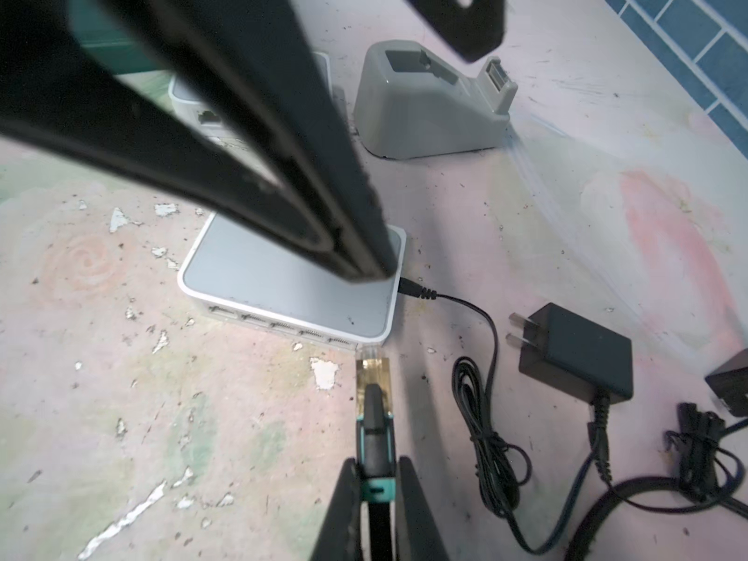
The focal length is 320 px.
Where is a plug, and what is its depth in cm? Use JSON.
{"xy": [576, 355], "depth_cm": 16.6}
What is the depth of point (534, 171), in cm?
26.7
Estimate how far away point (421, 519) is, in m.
0.070
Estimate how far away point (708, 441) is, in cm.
17.2
